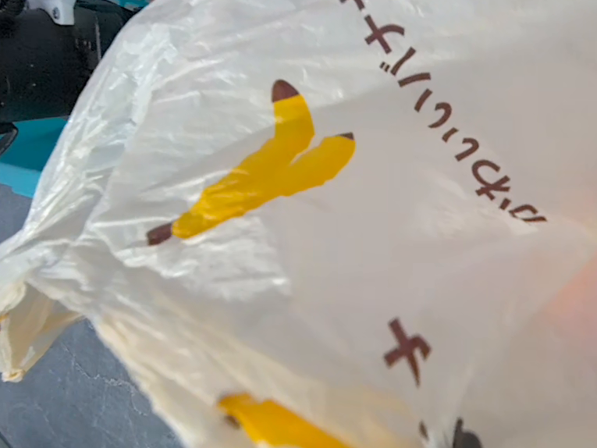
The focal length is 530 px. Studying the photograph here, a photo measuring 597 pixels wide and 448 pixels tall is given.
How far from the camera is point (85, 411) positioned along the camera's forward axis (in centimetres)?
55.6

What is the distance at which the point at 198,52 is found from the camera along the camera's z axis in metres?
0.15

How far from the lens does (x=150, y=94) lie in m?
0.15

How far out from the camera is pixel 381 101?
0.14 metres

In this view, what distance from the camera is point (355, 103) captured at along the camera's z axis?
13.8 centimetres

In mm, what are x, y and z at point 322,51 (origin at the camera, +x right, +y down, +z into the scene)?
(7, -44, 141)

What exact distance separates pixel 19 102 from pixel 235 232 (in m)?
0.23

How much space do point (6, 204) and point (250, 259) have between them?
0.71 meters

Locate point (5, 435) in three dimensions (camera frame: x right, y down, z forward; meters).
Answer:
(-0.288, 0.202, 0.685)

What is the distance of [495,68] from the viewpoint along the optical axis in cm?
13.6

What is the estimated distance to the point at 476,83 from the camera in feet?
0.45

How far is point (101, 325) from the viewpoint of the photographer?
107mm

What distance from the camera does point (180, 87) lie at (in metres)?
0.14

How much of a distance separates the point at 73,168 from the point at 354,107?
8.3 centimetres

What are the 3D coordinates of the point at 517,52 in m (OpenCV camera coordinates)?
(0.061, -0.045, 0.135)
